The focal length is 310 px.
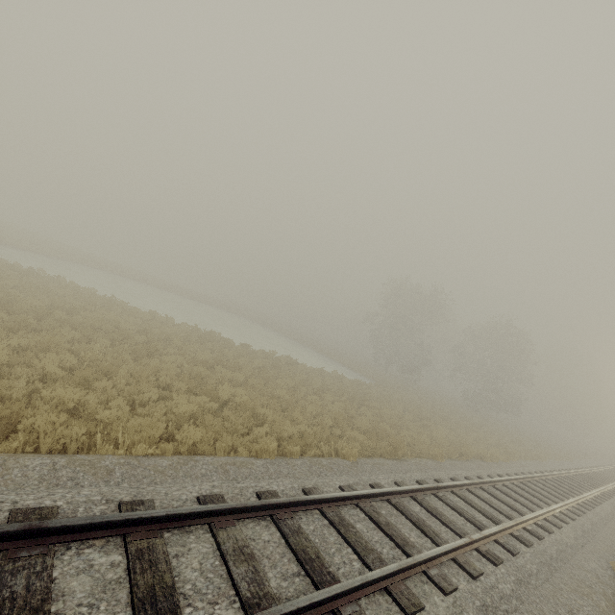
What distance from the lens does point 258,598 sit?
3.47 meters

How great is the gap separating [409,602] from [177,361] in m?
10.5

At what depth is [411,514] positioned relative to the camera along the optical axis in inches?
262

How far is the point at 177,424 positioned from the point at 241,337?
856 inches

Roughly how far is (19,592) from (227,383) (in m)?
8.10

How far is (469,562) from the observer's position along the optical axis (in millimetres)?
5723

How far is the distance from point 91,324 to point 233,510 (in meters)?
11.6

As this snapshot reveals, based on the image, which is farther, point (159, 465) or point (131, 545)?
point (159, 465)

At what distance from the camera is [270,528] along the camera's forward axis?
4703mm

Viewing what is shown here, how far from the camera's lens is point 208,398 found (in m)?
9.08

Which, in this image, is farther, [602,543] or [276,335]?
[276,335]

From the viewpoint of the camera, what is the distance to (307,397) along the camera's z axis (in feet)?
47.6

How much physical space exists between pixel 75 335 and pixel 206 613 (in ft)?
34.3

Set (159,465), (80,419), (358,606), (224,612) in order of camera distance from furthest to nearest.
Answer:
(80,419), (159,465), (358,606), (224,612)

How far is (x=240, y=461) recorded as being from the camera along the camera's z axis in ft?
21.3

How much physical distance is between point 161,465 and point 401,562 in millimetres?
4202

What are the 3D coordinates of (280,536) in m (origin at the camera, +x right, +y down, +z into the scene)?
(-0.41, 3.43, 4.61)

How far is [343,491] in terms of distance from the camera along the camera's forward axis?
6.55 metres

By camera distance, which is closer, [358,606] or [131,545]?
[131,545]

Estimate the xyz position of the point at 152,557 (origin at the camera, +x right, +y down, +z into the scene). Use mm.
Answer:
(-1744, 2813, 3455)

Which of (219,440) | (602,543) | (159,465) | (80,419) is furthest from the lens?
(602,543)
